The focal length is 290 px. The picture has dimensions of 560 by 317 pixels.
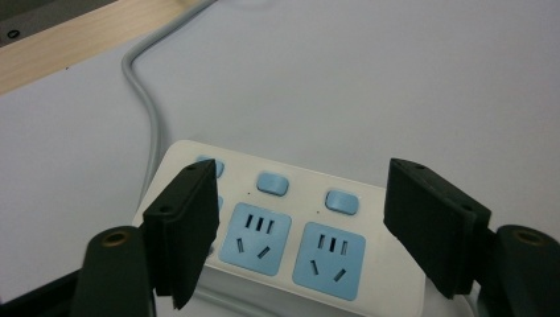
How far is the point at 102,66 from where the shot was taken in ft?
0.86

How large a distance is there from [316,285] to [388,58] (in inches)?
7.88

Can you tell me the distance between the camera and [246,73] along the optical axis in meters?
0.25

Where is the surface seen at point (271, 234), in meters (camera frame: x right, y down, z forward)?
(-0.005, 0.043, 0.162)

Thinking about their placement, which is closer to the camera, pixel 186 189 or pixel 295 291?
pixel 186 189

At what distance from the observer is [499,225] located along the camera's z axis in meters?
0.19

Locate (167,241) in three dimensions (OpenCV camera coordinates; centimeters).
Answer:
(-2.7, 1.9, 6.7)

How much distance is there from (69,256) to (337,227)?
178mm

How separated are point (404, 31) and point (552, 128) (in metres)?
0.14

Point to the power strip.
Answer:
(291, 243)

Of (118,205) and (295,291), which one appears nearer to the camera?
(295,291)

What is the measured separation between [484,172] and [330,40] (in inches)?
6.52

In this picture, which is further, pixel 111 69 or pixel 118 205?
pixel 111 69

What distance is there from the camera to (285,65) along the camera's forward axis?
9.92 inches

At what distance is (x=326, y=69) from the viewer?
24.8 centimetres

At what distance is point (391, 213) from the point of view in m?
0.10

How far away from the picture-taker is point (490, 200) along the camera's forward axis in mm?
196

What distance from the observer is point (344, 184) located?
0.17m
